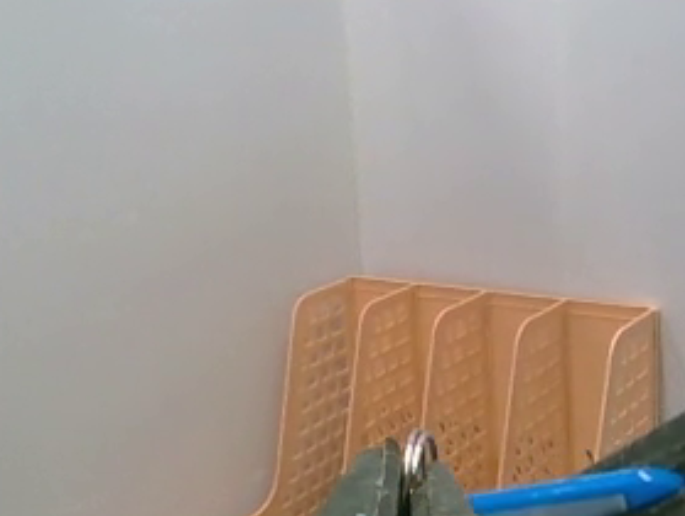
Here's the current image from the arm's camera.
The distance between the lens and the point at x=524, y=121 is 82 centimetres.
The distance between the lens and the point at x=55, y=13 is 73 centimetres.
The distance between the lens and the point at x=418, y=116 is 89 centimetres.
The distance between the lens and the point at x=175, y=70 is 81 centimetres.
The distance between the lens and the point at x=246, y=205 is 87 centimetres.
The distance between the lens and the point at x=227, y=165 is 85 centimetres.
